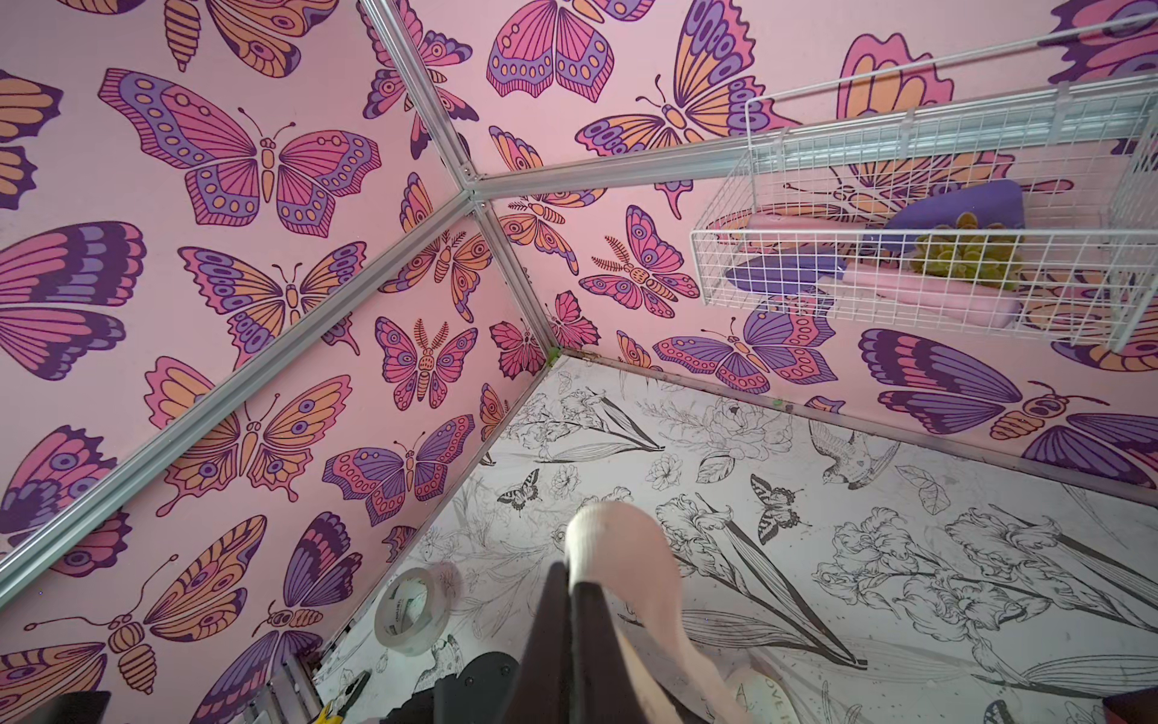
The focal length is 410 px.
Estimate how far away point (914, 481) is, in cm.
52.4
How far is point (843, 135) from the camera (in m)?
0.39
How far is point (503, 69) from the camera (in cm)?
59.0
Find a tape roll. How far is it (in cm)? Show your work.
Pixel: (412, 614)
Endpoints: (385, 591), (439, 636)
Span in pixels = √((439 - 385)² + (636 - 591)²) = 70 px
Actual span ≈ 11.0 cm
Depth = focal length × actual span / span in pixels = 410 × 11.0 / 70 = 64.4 cm
